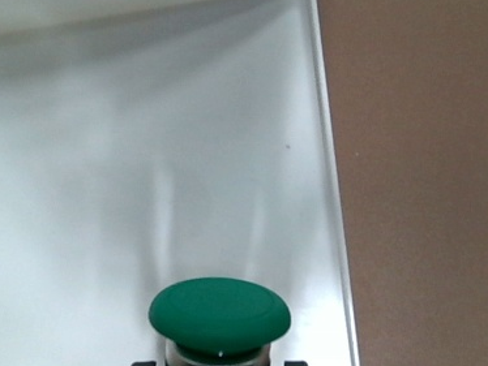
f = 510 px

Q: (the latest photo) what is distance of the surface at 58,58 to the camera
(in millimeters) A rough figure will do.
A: 198
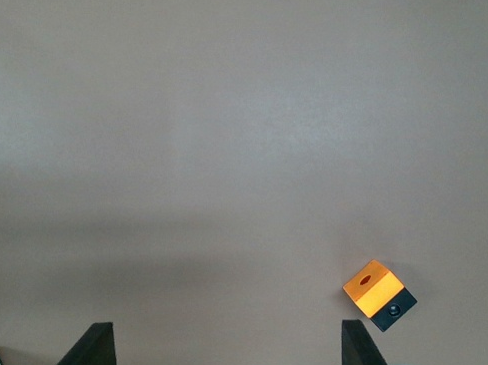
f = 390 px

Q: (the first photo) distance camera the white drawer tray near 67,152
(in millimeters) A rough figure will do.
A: 203
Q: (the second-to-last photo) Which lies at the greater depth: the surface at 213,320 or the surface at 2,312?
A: surface at 2,312
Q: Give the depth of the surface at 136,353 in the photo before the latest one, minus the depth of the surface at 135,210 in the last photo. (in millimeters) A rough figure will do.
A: -424
